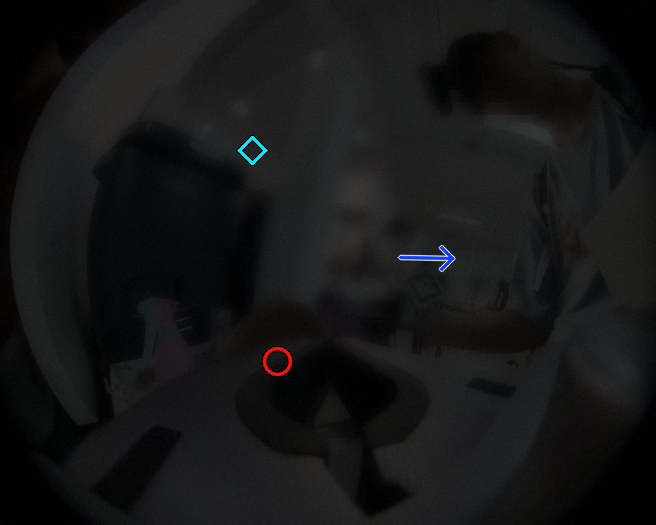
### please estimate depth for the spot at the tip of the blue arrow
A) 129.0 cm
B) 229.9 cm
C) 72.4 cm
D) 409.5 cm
D)

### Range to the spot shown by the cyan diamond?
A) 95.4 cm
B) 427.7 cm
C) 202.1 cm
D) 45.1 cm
B)

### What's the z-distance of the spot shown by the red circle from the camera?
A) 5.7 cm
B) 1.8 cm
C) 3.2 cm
A)

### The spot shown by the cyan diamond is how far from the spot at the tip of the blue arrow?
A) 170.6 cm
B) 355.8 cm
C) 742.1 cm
C)

